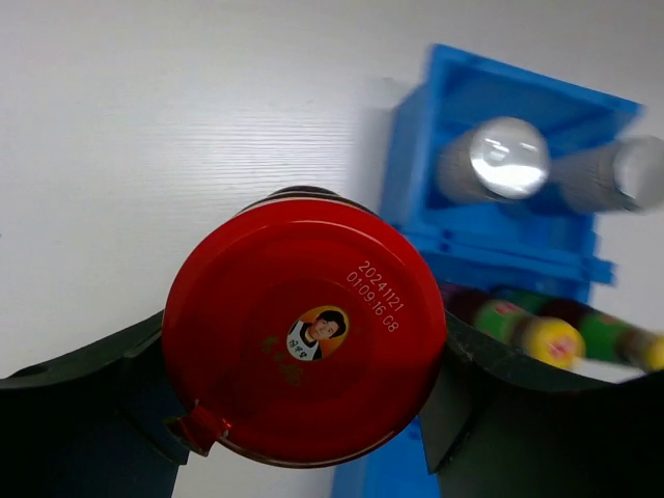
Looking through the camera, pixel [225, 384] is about 94 millimetres away.
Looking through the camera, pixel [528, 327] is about 264 millimetres away.
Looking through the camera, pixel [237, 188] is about 397 millimetres away.
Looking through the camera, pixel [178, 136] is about 384 millimetres away.
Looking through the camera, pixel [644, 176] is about 309 millimetres away.
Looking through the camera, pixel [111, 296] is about 376 millimetres away.
